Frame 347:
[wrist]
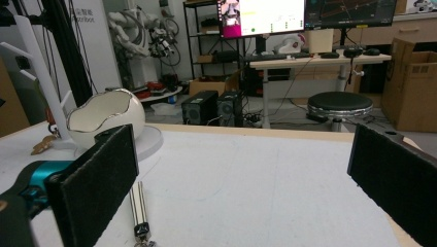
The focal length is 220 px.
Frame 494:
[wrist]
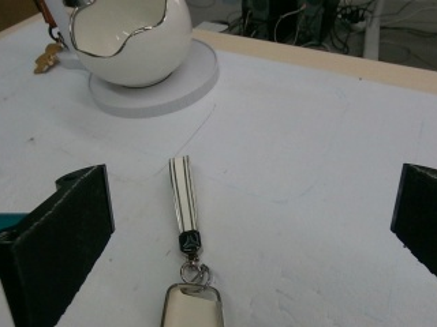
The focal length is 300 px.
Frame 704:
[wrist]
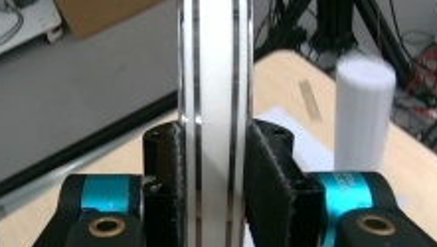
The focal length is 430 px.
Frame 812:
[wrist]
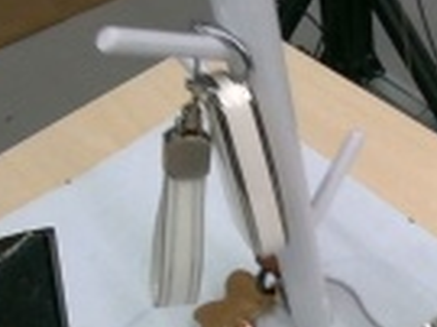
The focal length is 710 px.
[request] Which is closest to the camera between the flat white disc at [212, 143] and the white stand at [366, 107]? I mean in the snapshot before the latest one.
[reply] the flat white disc
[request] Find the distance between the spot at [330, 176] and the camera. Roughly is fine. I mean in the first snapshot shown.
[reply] 0.3 metres
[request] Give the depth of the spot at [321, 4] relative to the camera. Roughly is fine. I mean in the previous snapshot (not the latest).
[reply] 1.3 metres
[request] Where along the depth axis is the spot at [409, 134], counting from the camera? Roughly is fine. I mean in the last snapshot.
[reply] 0.5 metres
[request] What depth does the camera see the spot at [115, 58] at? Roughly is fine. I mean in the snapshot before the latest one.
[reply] 1.7 metres
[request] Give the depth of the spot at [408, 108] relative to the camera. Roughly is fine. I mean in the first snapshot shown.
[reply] 1.7 metres
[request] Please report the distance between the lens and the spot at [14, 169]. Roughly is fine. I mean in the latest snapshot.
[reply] 0.5 metres
